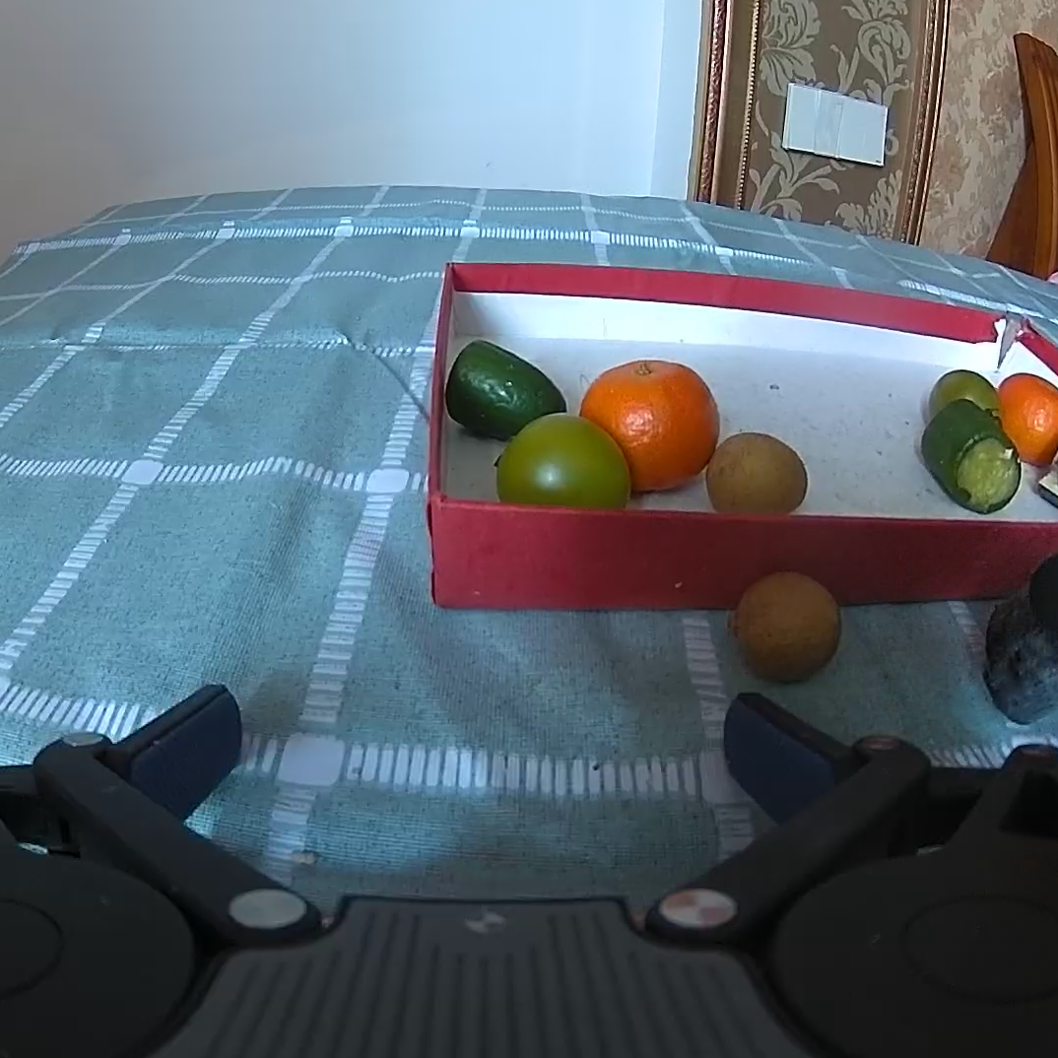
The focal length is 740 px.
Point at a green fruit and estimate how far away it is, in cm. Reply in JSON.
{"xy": [561, 459], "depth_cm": 19.2}
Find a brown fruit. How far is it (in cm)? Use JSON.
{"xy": [785, 624], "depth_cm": 16.0}
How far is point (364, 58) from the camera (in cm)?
72.3
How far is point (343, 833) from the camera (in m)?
0.134
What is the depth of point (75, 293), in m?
0.397
